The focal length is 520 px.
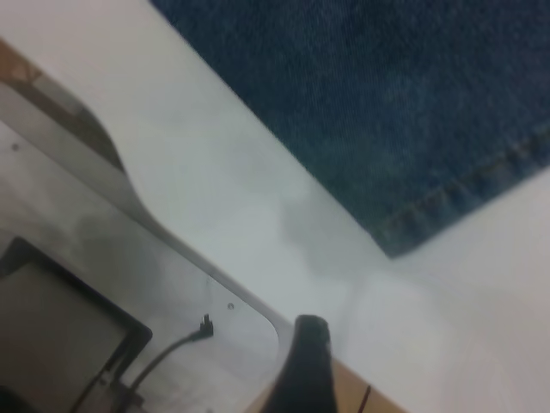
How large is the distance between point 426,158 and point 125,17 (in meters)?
0.144

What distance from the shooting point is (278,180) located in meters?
0.240

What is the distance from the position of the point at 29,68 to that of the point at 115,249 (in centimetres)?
37.7

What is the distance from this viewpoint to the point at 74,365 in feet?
2.059

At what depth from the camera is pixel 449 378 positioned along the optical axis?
25.8 cm

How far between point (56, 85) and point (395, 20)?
0.154m

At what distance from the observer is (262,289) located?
10.17 inches

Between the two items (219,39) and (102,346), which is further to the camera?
(102,346)

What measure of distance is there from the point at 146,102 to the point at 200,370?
0.466m

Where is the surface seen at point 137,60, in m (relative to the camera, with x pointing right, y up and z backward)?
(-0.059, 0.067, -0.234)

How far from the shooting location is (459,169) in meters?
0.228

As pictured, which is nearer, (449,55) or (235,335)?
(449,55)

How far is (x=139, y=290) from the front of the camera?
61.4cm

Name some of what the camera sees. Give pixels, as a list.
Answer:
- dark cable (190, 338)

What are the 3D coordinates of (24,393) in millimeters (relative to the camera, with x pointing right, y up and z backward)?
(-300, -222, -642)

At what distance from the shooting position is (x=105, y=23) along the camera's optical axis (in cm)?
23.1

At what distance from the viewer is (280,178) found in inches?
9.41

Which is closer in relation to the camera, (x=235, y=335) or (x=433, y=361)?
(x=433, y=361)
